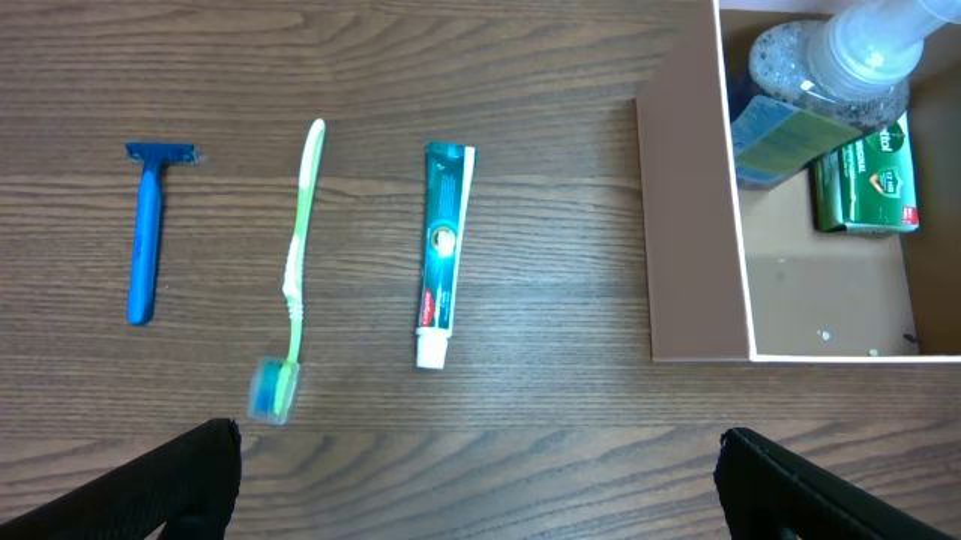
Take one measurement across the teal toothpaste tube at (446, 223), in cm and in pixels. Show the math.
Actual span ≈ 14.5 cm
Edges: (438, 367), (451, 143)
Apparent span = √((451 − 438)² + (367 − 143)²) = 224 px
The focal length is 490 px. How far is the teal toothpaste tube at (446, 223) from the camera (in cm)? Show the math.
Distance = focal length × actual span ÷ apparent span = 490 × 14.5 ÷ 224 = 31.7 cm
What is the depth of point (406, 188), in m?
0.318
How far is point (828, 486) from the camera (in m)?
0.068
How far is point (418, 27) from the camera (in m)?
0.341
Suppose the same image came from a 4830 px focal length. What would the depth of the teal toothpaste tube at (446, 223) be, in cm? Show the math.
Distance = focal length × actual span ÷ apparent span = 4830 × 14.5 ÷ 224 = 312.7 cm
